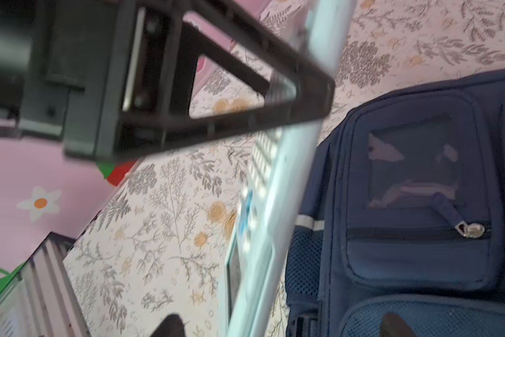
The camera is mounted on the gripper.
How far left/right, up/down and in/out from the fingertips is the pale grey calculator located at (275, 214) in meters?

left 0.001 meters, then up 0.002 meters, then forward 0.048 meters

